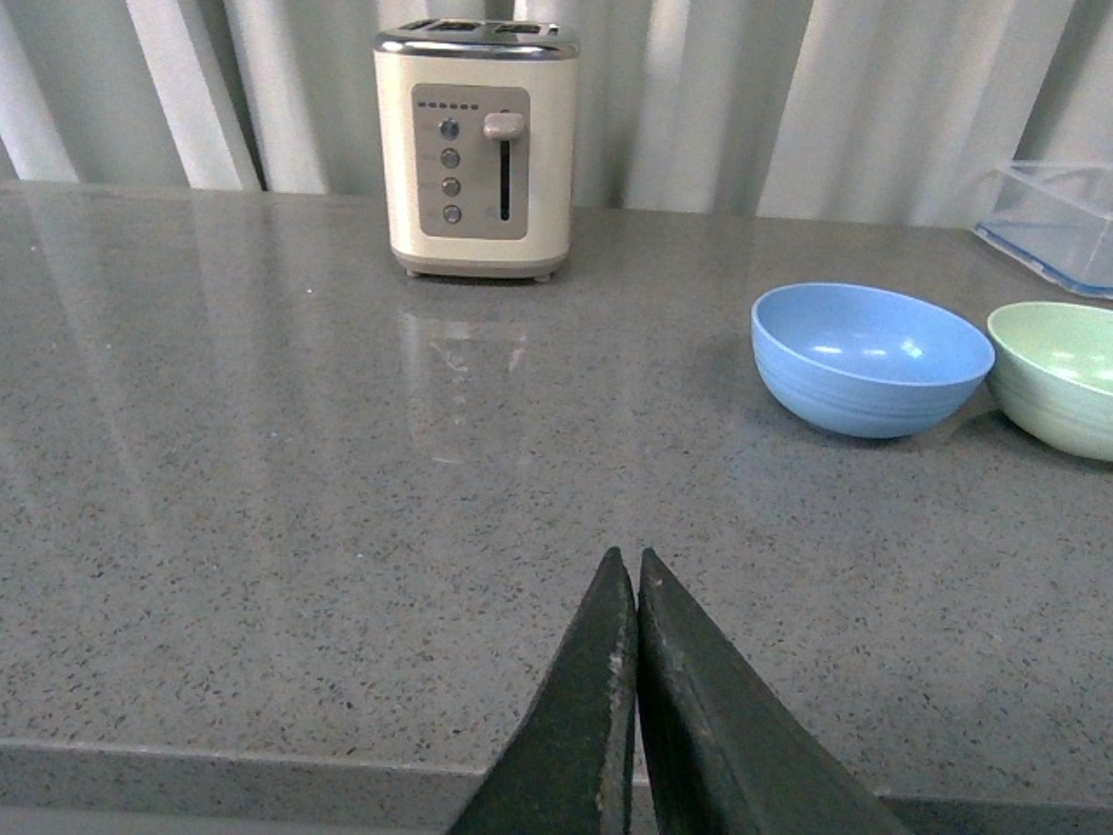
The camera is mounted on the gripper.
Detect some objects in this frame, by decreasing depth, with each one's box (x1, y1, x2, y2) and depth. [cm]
clear plastic container: [974, 162, 1113, 297]; 66.1 cm
cream toaster: [374, 19, 579, 280]; 49.7 cm
blue bowl: [751, 284, 995, 438]; 45.1 cm
light green bowl: [986, 303, 1113, 461]; 36.5 cm

